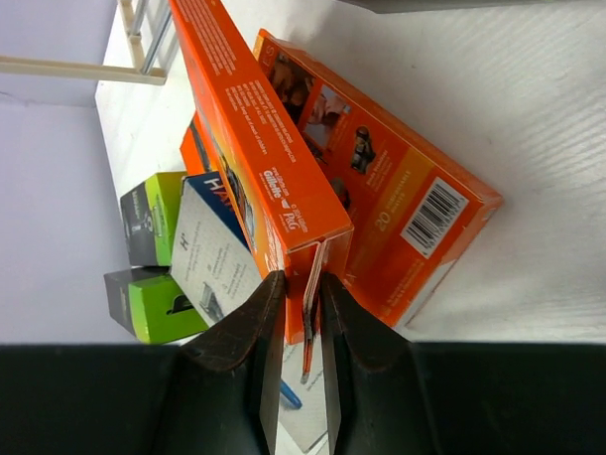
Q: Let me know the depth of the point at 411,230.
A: 186 mm from the camera.
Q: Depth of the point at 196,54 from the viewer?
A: Somewhere near 175 mm.
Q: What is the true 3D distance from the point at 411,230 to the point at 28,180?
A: Somewhere around 820 mm.
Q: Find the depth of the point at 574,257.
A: Estimated at 155 mm.
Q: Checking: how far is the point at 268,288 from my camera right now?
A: It's 123 mm away.
